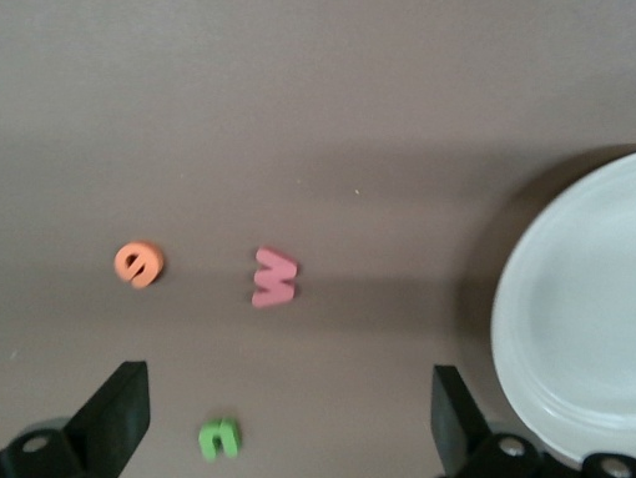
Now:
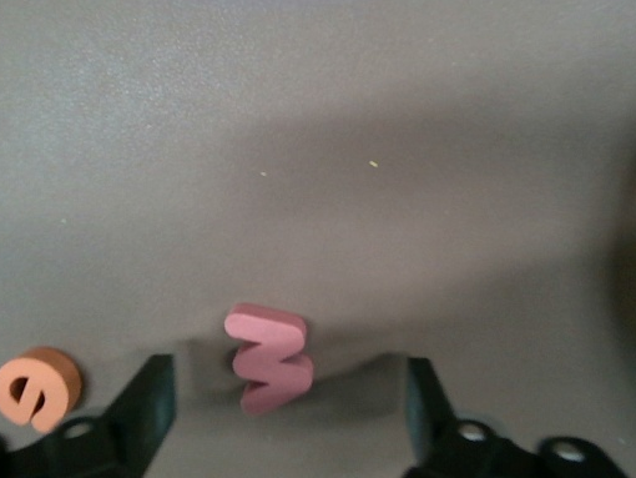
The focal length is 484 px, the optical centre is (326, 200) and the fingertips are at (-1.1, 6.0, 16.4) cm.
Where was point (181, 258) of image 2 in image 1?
[240, 212]
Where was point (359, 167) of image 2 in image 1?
[350, 191]
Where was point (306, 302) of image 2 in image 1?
[302, 253]
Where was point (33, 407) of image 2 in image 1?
[135, 272]
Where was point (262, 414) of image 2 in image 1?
[260, 308]
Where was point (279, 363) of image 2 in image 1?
[279, 281]
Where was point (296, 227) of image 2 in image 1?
[307, 213]
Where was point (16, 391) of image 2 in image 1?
[129, 261]
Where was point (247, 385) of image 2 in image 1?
[257, 289]
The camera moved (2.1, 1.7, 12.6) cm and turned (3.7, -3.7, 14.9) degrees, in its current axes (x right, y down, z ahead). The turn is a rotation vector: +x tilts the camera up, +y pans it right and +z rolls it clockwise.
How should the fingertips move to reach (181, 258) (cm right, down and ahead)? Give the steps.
In image 1: (240, 212)
Lens distortion: small
Without the rotation = (240, 212) rotated by (-3.7, 3.7, -14.9) degrees = (281, 260)
Disparity in x = 281 - 181 = 100 px
Pixels from centre = 281 - 326 = -45 px
Depth = (focal length * move right - pixels from centre * move ahead) / disparity = (484 * 2.1 - (-45) * 12.6) / 100 = (1016.4 - (-567)) / 100 = 1583.4 / 100 = 15.8 cm
Right of the camera = (x - centre x) * depth / focal length = (181 - 326) * 15.8 / 484 = -4.7 cm
Down from the camera = (y - centre y) * depth / focal length = (258 - 200) * 15.8 / 484 = 1.9 cm
Offset = (right, down, depth) - fingertips = (-4.7, 1.9, 15.8) - (-1.1, 6.0, 16.4) = (-3.6, -4.1, -0.6) cm
If I closed now, would that point be between the fingertips? no
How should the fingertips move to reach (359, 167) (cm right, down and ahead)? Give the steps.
In image 1: (350, 191)
Lens distortion: small
Without the rotation = (350, 191) rotated by (-3.7, 3.7, -14.9) degrees = (382, 212)
Disparity in y = 212 - 167 = 45 px
Pixels from centre = 212 - 200 = 12 px
Depth = (focal length * move down - pixels from centre * move ahead) / disparity = (484 * 1.7 - 12 * 12.6) / 45 = (822.8 - 151.2) / 45 = 671.6 / 45 = 14.9 cm
Right of the camera = (x - centre x) * depth / focal length = (359 - 326) * 14.9 / 484 = 1.0 cm
Down from the camera = (y - centre y) * depth / focal length = (167 - 200) * 14.9 / 484 = -1.0 cm
Offset = (right, down, depth) - fingertips = (1.0, -1.0, 14.9) - (-1.1, 6.0, 16.4) = (2.1, -7.0, -1.5) cm
If I closed now, would that point be between the fingertips? no
